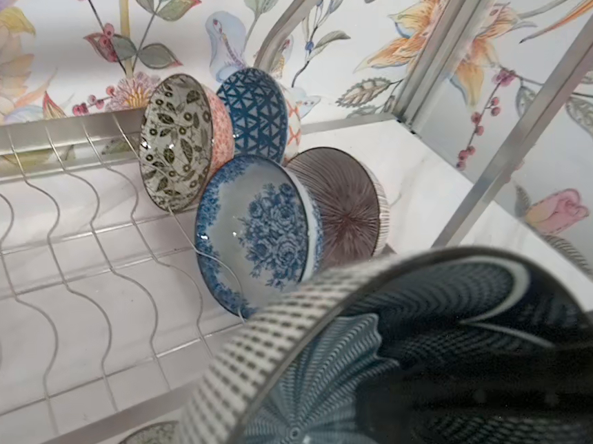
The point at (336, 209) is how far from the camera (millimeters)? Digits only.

401

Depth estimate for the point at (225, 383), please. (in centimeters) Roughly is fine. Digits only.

8

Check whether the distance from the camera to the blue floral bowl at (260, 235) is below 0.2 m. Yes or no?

no

